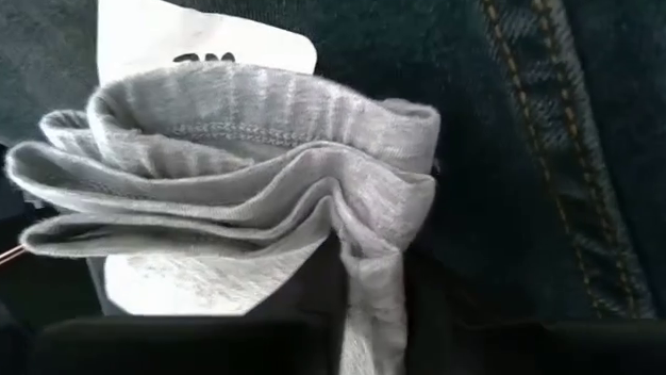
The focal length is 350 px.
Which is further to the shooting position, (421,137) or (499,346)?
(421,137)

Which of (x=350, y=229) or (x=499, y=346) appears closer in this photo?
(x=499, y=346)

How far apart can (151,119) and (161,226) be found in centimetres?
3.5

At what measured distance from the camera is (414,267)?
7.8 centimetres

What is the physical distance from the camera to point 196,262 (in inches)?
4.89

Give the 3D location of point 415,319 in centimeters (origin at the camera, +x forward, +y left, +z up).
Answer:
(7.4, -1.8, -2.8)

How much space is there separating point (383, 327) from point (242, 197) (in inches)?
2.21

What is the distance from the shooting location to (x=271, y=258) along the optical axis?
0.11m

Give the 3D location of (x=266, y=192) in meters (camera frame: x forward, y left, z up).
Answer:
(0.104, 0.020, -0.001)

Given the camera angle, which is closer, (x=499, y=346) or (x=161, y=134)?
(x=499, y=346)

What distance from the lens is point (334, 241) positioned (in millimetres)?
96

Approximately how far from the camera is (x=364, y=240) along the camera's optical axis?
0.300 ft

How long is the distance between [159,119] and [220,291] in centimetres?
6.4

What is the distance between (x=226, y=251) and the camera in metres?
0.11

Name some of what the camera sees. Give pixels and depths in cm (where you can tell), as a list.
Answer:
- dark garment [523, 121]
- grey cloth [235, 155]: 10.9 cm
- white tag [203, 43]: 12.1 cm

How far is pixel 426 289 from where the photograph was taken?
2.71 inches

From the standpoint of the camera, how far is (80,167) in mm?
107

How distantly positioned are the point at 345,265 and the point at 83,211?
0.09m
